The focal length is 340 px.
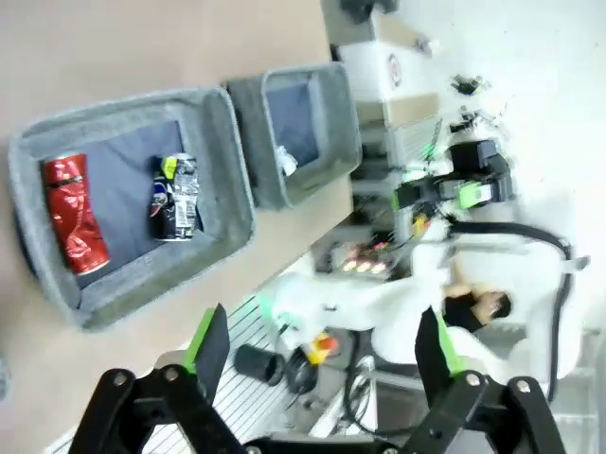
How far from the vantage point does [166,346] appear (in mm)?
452

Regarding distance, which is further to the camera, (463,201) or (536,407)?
(463,201)

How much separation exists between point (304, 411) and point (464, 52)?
115.66 inches

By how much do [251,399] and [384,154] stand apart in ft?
4.350

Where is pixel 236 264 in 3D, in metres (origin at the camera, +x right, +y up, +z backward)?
(-0.118, -0.055, -0.567)

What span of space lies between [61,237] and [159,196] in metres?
0.145

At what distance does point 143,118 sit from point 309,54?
0.445 meters

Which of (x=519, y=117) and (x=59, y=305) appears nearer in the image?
(x=59, y=305)

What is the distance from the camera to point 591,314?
259.7 centimetres

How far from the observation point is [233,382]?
770mm

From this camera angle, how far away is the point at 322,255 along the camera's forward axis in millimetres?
2425

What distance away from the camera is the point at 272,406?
0.904 m

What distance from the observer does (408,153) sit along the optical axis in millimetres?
1785

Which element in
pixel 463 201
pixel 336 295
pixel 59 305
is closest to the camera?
pixel 59 305

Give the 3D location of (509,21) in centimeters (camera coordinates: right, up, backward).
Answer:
(169.3, 175.5, -212.1)

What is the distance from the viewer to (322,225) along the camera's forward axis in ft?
2.568

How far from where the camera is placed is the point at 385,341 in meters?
0.655
